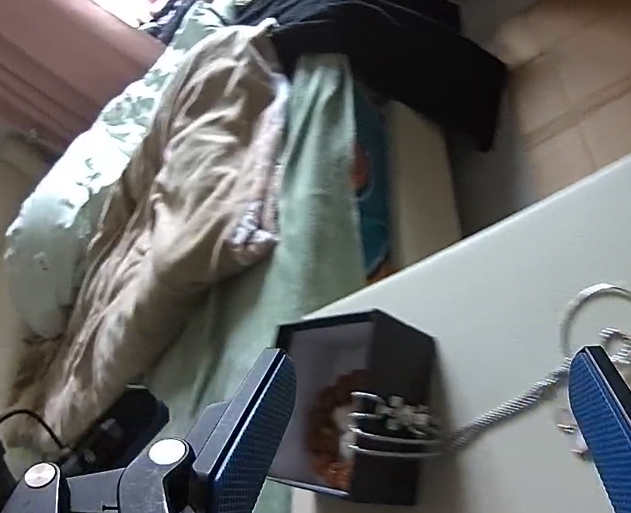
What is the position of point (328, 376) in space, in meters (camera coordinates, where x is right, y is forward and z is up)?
(0.007, 0.328, -0.083)

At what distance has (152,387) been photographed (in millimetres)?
694

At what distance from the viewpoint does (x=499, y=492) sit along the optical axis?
23.0 centimetres

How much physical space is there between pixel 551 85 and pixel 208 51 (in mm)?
735

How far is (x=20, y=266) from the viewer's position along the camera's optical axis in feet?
4.325

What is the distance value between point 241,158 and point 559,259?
545 mm

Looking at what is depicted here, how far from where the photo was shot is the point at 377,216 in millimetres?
689

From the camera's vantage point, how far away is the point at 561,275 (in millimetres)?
255

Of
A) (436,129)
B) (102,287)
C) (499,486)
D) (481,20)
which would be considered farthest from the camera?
(481,20)

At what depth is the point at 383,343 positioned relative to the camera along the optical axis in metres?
0.282

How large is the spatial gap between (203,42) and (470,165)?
2.092ft

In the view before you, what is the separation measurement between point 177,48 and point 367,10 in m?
0.836

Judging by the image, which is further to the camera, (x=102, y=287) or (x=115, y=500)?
(x=102, y=287)

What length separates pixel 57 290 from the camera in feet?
4.291

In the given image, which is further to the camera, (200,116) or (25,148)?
(25,148)

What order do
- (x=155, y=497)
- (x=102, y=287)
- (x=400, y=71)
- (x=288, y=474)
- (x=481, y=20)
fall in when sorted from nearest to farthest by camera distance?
(x=155, y=497) → (x=288, y=474) → (x=400, y=71) → (x=102, y=287) → (x=481, y=20)

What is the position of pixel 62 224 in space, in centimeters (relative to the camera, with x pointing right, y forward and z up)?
(-74.4, 125.3, 8.1)

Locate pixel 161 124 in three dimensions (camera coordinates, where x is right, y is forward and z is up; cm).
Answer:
(-31.5, 89.4, 25.1)

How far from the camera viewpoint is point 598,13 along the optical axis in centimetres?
87.8

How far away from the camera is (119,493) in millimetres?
73

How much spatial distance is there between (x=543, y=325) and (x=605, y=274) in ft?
0.155

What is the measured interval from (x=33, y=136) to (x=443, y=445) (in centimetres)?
255.0
